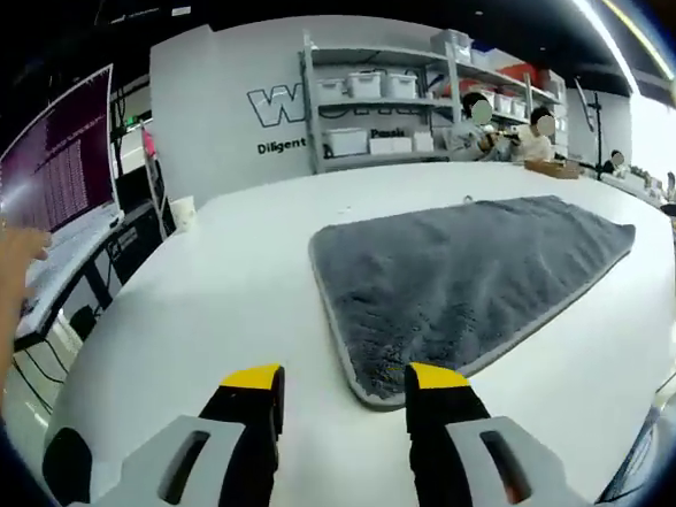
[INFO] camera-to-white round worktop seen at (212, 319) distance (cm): 24.1
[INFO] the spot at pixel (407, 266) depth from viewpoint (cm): 27.8
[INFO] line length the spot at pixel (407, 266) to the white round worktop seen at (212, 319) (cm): 23.3
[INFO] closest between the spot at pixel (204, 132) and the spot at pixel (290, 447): spot at pixel (290, 447)
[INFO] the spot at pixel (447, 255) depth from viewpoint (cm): 28.7
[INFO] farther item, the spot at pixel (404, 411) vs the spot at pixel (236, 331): spot at pixel (236, 331)
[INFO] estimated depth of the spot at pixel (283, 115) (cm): 229.6
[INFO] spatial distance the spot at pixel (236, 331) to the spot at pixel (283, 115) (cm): 265.0
